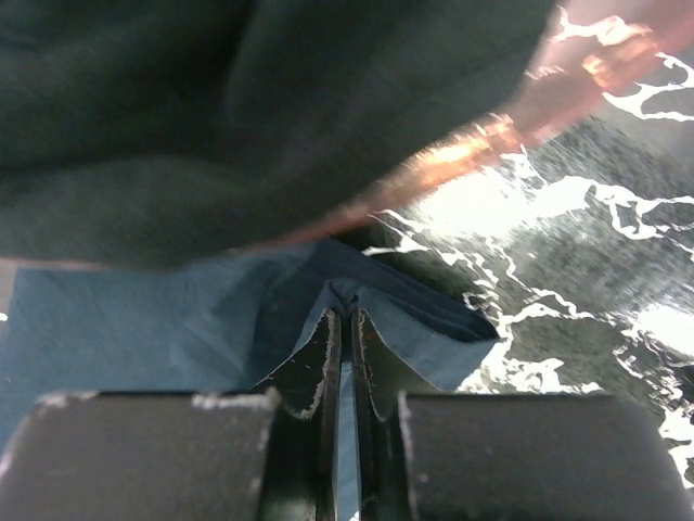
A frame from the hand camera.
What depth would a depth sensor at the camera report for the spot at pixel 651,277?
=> Approx. 19.9 cm
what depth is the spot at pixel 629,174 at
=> Approx. 18.4 cm
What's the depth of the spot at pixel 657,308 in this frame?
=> Approx. 20.4 cm
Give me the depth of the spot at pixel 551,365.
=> Approx. 21.8 cm
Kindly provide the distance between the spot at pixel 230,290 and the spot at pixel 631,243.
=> Approx. 19.0 cm
